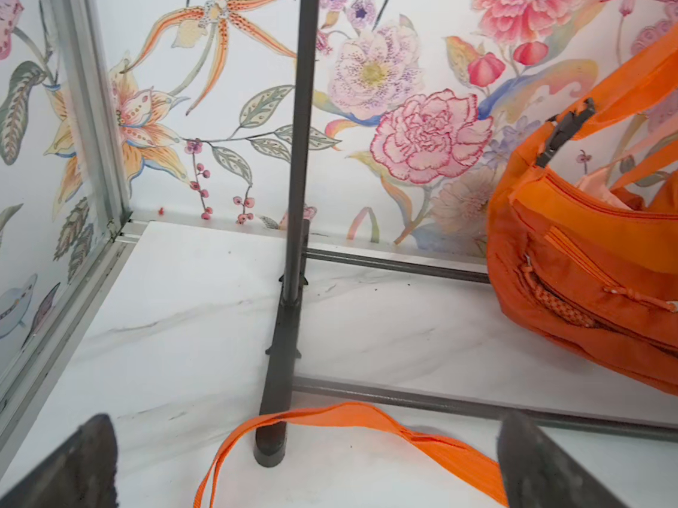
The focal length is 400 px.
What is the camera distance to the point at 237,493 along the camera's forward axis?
1.145ft

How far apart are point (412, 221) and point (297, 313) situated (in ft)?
0.814

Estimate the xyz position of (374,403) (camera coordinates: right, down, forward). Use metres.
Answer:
(0.033, 0.138, 0.426)

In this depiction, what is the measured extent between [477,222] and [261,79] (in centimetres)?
37.3

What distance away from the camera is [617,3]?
447 millimetres

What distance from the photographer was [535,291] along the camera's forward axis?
1.418ft

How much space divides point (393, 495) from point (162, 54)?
1.651 feet

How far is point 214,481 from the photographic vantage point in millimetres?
325

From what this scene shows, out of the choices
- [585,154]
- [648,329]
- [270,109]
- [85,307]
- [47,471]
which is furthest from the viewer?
[585,154]

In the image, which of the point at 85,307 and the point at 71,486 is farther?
the point at 85,307

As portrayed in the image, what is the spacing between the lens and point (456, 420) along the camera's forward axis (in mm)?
431

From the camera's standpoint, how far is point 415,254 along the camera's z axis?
0.631 metres

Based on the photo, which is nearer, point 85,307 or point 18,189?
point 18,189

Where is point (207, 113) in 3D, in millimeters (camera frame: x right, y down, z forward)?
(-175, -175, 509)

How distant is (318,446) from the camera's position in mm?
388

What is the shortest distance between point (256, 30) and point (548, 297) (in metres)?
0.420

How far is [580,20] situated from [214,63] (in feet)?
1.414

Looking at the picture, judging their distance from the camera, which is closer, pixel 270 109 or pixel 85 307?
pixel 85 307

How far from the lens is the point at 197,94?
0.491 meters

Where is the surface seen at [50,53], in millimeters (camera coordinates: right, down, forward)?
(-318, -206, 401)

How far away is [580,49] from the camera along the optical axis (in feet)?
1.567

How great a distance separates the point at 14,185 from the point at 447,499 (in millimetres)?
503

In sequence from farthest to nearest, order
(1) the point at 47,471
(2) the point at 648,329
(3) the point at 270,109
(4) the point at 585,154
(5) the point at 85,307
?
(4) the point at 585,154, (3) the point at 270,109, (5) the point at 85,307, (2) the point at 648,329, (1) the point at 47,471
